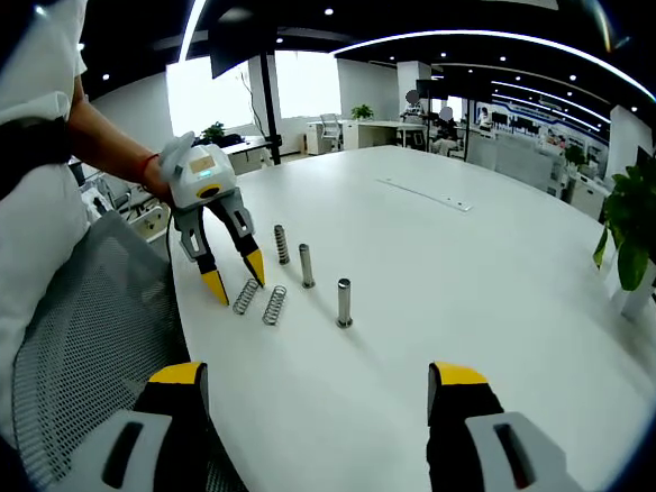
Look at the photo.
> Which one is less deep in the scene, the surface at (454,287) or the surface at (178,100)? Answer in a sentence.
Of the two, the surface at (454,287) and the surface at (178,100), the one nearest the camera is the surface at (454,287).
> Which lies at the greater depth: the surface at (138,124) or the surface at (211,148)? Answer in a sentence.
Comparing the surface at (138,124) with the surface at (211,148), the object at greater depth is the surface at (138,124).
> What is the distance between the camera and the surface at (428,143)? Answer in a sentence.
The photo places the surface at (428,143) at a depth of 3.6 m.
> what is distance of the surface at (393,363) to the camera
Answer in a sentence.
The surface at (393,363) sits 0.2 m from the camera.
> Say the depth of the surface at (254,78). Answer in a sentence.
Judging by eye, the surface at (254,78) is 3.7 m from the camera.
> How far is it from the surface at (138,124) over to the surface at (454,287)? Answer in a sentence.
The vector from the surface at (138,124) to the surface at (454,287) has a length of 5.0 m.
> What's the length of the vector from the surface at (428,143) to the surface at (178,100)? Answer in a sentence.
Between the surface at (428,143) and the surface at (178,100), the distance is 4.6 m.
